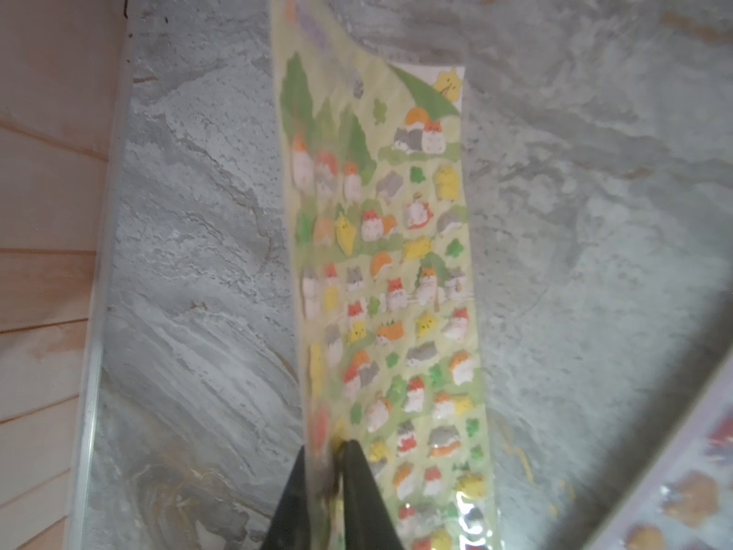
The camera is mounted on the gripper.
1. How far forward, along the gripper's axis, is the yellow-green hamster sheet at (412, 285) from the tips of the jaws?
0.044 m
2. Move the jaws to point at the yellow-green hamster sheet at (412, 285): how far each way?
right by 0.032 m, up by 0.032 m
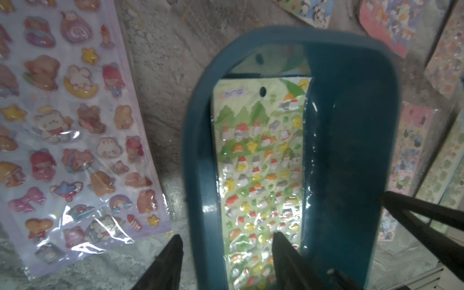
3. How far forward, along the gripper's axis, is the purple sticker sheet at (75, 140) from the tips of the jaws?
0.036 m
4. Move the jaws to point at the purple sticker sheet at (75, 140): how far each way?
left by 0.100 m, up by 0.044 m
